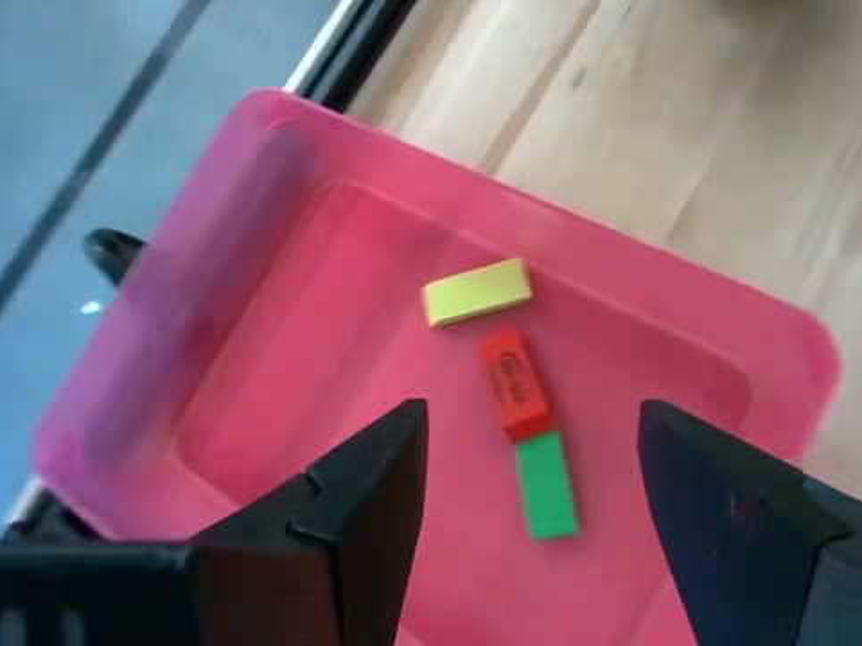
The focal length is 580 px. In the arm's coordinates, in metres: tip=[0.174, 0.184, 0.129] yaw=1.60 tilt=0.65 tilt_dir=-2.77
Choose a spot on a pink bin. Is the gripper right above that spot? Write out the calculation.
Pink bin: pixel (236, 359)
Going straight down, the gripper lands at: (602, 458)
Error right in the picture ≈ -0.183 m
Error up in the picture ≈ 0.051 m
Picture right, in the arm's axes = (cos(yaw), sin(yaw)) = (cos(1.60), sin(1.60)) = (-0.029, 1.000)
Picture up, in the arm's axes = (-sin(yaw), cos(yaw)) = (-1.000, -0.029)
Move = error right × picture right + error up × picture up = -0.183 × (-0.029, 1.000) + 0.051 × (-1.000, -0.029) = (-0.046, -0.184) m
Target = tip + move = (0.174, 0.184) + (-0.046, -0.184) = (0.128, 0.000) m
Distance to move = √((-0.046)² + (-0.184)²) = 0.190 m
Lined up (within 0.02 m)? 0.190 ≥ 0.02, so no
